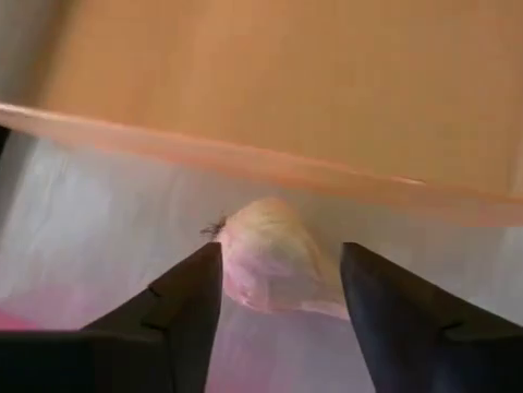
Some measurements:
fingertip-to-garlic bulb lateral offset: left by 0.4 cm
